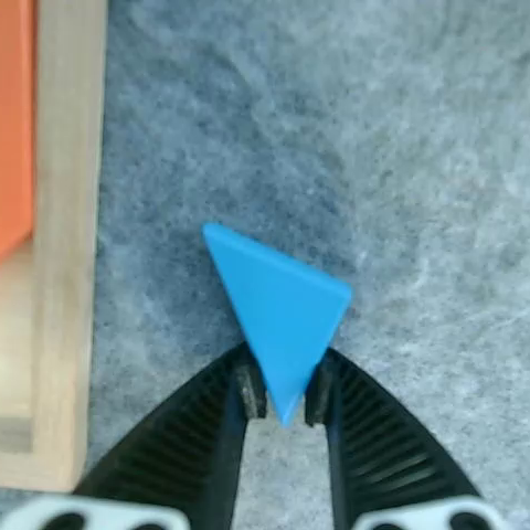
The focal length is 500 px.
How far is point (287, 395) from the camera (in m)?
0.112
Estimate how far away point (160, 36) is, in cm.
10.3
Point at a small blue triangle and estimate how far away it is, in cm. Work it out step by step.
Pixel: (288, 306)
Edge pixels: (242, 326), (345, 283)
Size in pixels = sqrt((345 - 242)**2 + (326 - 283)**2) = 112 px
Real size ~ 2.4 cm
Distance from the camera = focal length * real size / size in pixels = 500 * 2.4 / 112 = 10.7 cm
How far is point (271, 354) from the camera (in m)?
0.109
